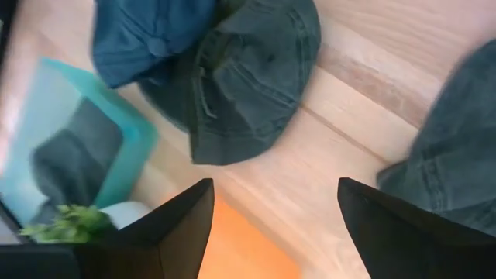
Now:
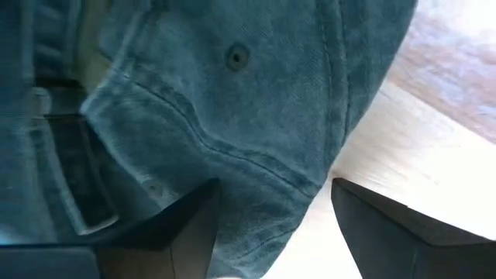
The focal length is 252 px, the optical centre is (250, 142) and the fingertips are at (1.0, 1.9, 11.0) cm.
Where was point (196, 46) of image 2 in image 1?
[257, 56]
